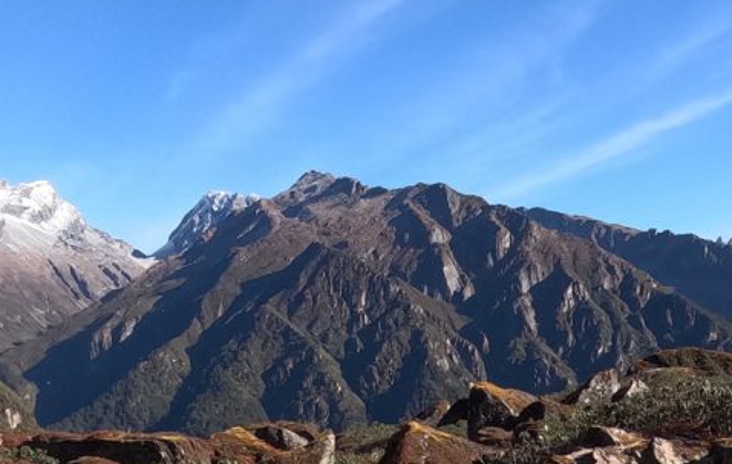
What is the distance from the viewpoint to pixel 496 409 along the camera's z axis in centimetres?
5177

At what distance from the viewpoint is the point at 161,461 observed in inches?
1635

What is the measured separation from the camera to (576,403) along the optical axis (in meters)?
49.2

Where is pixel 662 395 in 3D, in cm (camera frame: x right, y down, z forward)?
(1425, 795, 3875)

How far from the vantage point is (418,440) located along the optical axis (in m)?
38.5

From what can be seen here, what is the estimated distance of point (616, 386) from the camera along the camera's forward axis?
52499mm

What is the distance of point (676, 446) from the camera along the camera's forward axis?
27.9 m

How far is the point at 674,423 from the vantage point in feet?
118

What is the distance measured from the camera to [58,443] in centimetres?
4565

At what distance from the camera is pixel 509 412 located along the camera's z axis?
168ft
